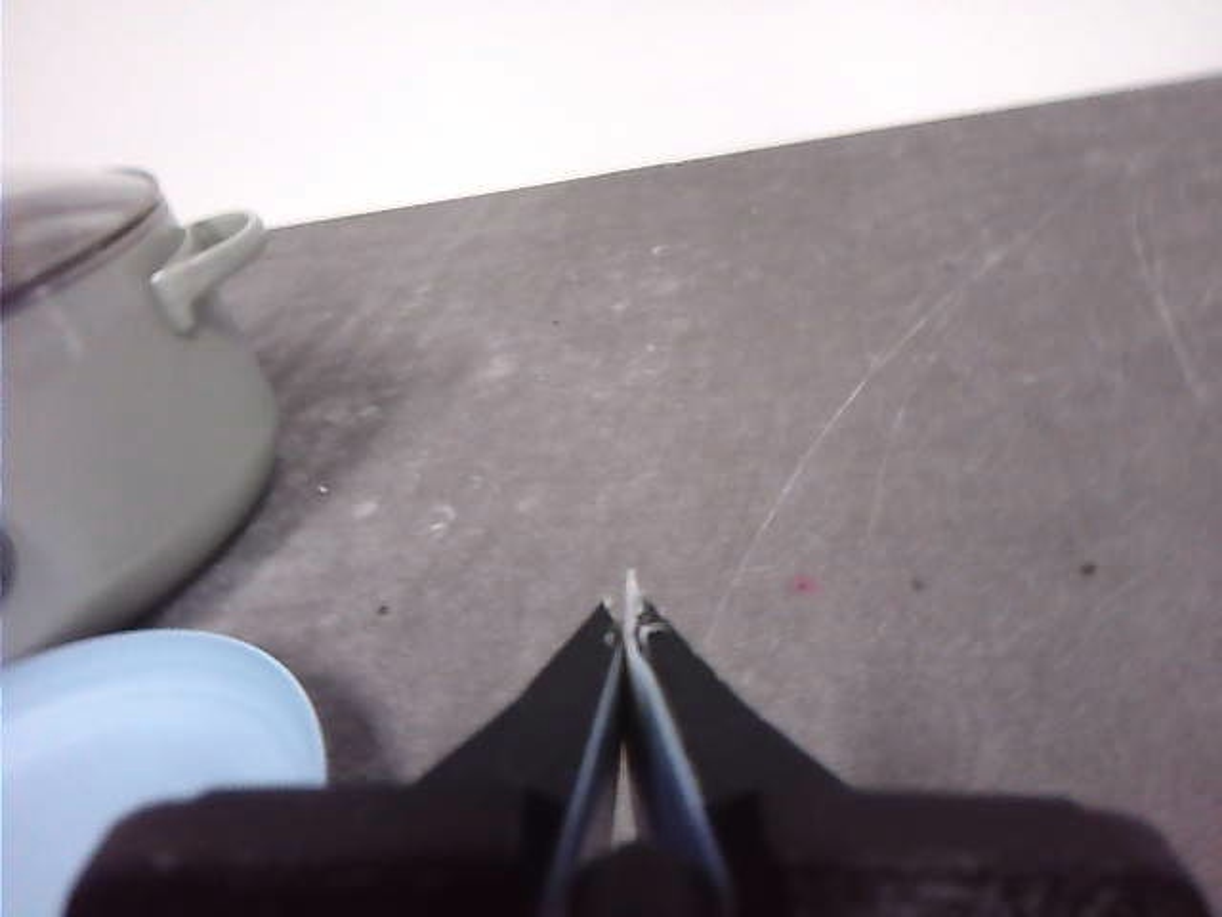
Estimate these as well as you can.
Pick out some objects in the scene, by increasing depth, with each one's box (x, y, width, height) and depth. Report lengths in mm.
1. light blue plate: [0, 630, 327, 287], 296 mm
2. gray cooking pot: [0, 170, 277, 489], 322 mm

